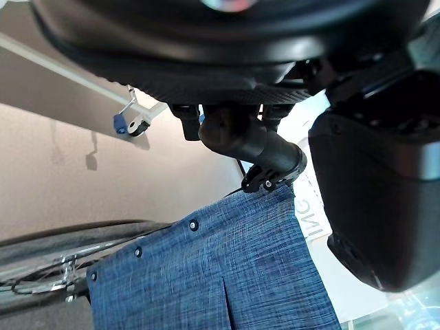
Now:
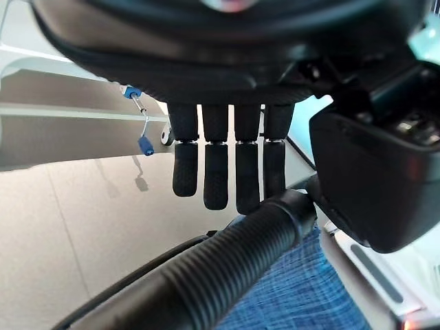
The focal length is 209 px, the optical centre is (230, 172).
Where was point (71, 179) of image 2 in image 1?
[16, 127]
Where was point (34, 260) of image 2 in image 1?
out of view
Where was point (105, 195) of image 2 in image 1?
[47, 158]
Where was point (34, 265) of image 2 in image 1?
out of view
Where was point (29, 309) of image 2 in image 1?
out of view
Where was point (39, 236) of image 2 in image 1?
out of view
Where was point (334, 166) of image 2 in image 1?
on the gripper
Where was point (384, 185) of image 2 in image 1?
on the gripper
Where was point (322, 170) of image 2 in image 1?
on the gripper
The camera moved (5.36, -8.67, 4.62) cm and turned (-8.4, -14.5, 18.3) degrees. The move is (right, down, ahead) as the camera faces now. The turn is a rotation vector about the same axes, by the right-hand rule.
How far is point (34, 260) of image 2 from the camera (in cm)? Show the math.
Match in image 1: out of view, so can't triangulate
Estimated depth ≈ 62.1 cm
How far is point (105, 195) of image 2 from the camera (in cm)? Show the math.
Match in image 1: (47, 158)
Lens distortion: small
With the camera's turn undone = (47, 158) rotated by (8.4, 14.5, -18.3) degrees = (124, 174)
Parallax in y = 174 − 195 = -21 px
Pixels from centre = 174 − 172 = 2 px
Depth = (focal length × move down − pixels from centre × move ahead) / parallax = (209 × (-8.67) − 2 × 4.62) / (-21) = (-1812.03 − 9.24) / (-21) = -1821.27 / (-21) = 86.7 cm
